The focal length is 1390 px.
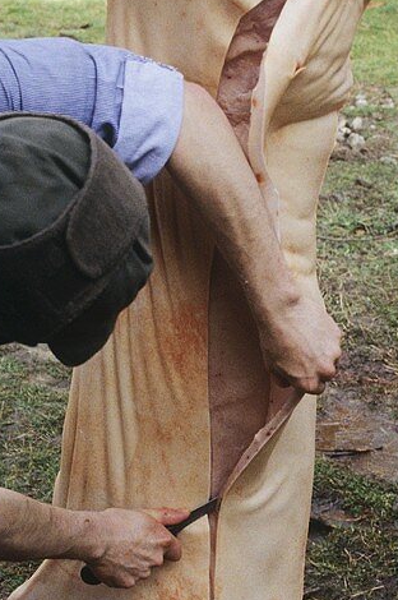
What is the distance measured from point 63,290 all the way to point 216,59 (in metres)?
0.82

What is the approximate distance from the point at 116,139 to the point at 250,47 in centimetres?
41

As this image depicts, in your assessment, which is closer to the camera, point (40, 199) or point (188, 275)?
point (40, 199)

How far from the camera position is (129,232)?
6.09ft

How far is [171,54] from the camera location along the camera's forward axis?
2.52m

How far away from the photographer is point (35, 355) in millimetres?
5634

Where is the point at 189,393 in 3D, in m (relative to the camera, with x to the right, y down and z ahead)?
(-0.02, 0.18, 2.61)

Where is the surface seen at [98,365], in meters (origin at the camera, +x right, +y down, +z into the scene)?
(-0.19, 0.12, 2.63)

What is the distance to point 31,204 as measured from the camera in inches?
70.5

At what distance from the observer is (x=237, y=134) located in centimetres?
251

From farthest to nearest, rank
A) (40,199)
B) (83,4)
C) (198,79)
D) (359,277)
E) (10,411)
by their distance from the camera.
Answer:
(83,4)
(359,277)
(10,411)
(198,79)
(40,199)

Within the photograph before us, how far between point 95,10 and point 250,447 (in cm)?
923

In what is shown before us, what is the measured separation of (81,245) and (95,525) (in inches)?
32.8

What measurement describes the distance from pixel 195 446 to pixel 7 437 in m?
2.32

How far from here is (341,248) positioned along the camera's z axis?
6.69m

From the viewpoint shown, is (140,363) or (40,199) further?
(140,363)

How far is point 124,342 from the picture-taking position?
261 centimetres

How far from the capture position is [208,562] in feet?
8.72

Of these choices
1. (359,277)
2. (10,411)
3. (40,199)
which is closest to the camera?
(40,199)

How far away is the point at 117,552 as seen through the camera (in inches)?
98.8

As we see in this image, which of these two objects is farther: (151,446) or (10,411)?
(10,411)

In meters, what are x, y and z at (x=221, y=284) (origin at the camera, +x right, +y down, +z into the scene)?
(0.04, -0.03, 2.60)

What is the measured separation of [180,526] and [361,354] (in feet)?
10.1
